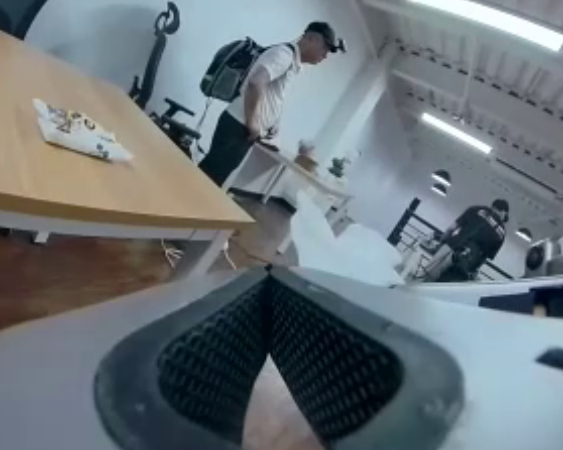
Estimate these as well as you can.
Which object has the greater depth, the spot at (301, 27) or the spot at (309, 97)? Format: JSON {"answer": "spot at (309, 97)"}
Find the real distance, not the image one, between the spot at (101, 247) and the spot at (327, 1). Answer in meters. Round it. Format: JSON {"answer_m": 3.0}
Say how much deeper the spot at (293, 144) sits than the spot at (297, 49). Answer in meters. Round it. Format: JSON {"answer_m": 2.2}
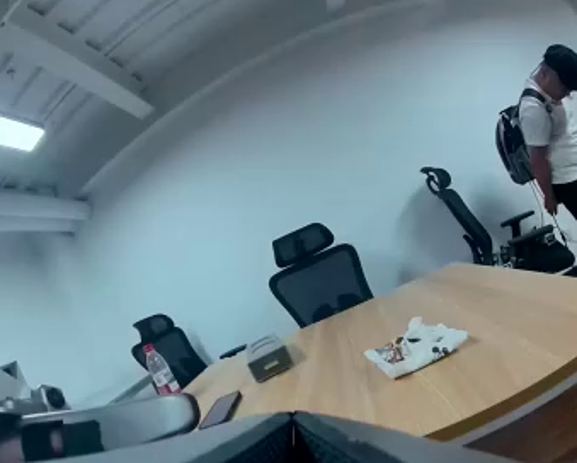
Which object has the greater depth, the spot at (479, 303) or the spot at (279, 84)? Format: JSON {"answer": "spot at (279, 84)"}
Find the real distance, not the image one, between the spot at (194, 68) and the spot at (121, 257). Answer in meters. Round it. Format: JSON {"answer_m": 1.7}
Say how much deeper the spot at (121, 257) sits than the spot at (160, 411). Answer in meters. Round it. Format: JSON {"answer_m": 2.0}
